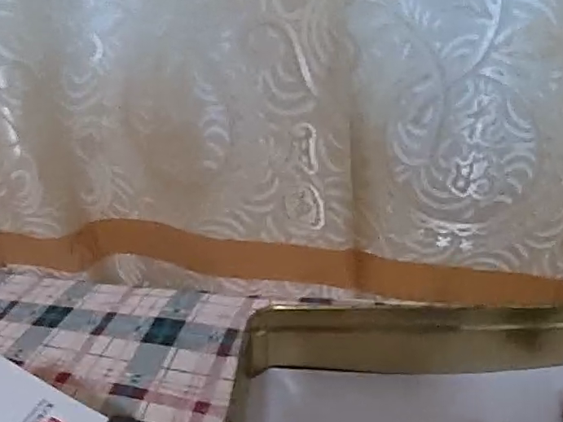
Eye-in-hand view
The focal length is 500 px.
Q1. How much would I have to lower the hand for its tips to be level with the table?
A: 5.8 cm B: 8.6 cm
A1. B: 8.6 cm

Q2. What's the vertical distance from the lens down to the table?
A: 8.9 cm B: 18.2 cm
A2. B: 18.2 cm

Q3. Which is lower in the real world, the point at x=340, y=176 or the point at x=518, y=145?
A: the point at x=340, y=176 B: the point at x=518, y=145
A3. A: the point at x=340, y=176

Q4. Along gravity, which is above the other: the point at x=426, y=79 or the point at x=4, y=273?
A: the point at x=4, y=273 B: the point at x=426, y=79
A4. B: the point at x=426, y=79

